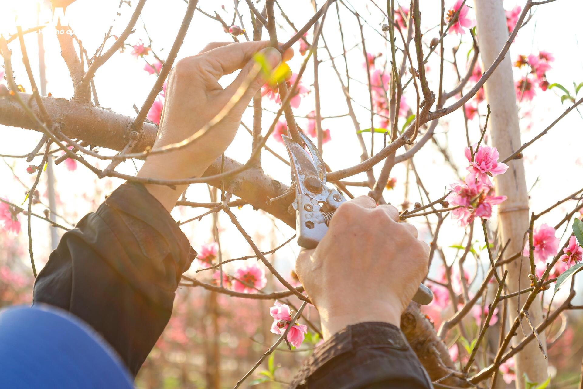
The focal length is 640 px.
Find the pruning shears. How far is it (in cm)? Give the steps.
Position in the image: (319, 200)
Edges: (281, 136), (421, 304)
Span in the image = sqrt((421 - 281)**2 + (304 - 136)**2) = 219 px
True span ~ 20.0 cm
Depth = focal length * true span / span in the image = 640 * 20.0 / 219 = 58.4 cm
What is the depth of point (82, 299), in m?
0.494
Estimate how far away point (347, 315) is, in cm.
44.3
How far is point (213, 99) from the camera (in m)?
0.551
